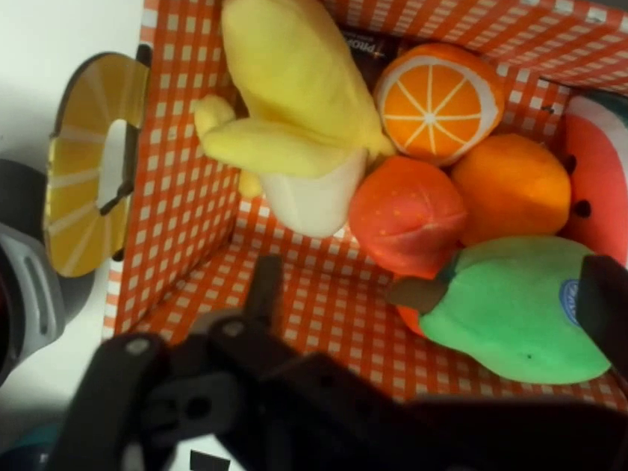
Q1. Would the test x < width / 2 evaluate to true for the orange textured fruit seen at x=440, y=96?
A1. no

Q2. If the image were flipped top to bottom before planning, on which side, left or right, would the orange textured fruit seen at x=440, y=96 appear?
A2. right

